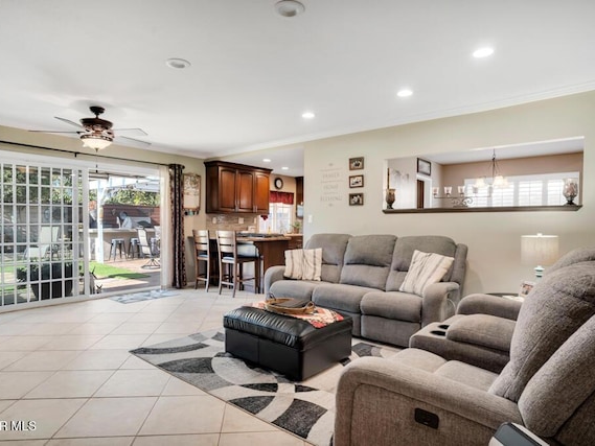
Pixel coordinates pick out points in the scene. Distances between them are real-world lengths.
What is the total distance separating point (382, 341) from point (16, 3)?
148 inches

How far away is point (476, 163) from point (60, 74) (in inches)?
280

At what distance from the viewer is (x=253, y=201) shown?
7436 mm

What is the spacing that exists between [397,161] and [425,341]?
4.80 metres

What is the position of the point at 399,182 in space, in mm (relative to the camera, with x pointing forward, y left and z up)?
(6294, -1835, 731)

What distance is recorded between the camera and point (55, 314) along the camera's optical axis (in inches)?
176

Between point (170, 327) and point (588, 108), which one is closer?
point (588, 108)

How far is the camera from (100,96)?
3.56 m

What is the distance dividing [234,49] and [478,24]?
1676mm

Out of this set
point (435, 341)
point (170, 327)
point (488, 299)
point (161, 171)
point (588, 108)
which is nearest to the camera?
point (435, 341)

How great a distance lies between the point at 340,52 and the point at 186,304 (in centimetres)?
397

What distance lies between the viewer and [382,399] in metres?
1.32

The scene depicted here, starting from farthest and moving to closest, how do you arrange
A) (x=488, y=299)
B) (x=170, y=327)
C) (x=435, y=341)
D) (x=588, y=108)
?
(x=170, y=327), (x=588, y=108), (x=488, y=299), (x=435, y=341)

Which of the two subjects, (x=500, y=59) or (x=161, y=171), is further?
(x=161, y=171)

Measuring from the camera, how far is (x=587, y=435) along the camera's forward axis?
3.03 ft

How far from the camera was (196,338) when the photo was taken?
11.7 feet

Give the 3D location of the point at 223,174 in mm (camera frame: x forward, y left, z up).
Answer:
(6789, 1448, 935)

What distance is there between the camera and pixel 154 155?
6.10 meters

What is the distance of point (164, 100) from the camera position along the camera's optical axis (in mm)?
3723

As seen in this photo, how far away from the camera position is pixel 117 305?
5.00m

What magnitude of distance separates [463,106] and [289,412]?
11.5 feet

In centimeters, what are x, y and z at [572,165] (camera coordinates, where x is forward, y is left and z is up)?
(621, -484, 101)

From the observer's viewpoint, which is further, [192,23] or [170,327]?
[170,327]
